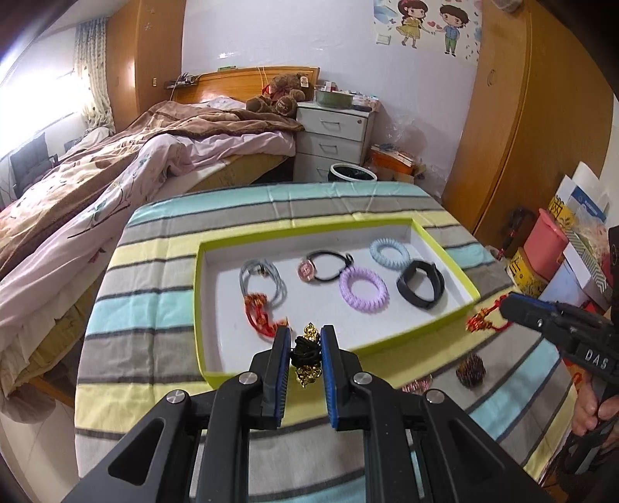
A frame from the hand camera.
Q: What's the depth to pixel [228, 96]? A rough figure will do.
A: 59 in
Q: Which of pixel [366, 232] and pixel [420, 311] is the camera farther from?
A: pixel [366, 232]
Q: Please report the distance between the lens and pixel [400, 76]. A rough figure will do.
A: 43 in
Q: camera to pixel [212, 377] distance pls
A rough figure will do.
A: 6 in
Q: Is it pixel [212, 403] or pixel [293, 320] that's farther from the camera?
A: pixel [293, 320]
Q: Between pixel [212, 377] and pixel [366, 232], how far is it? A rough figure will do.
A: 10 in
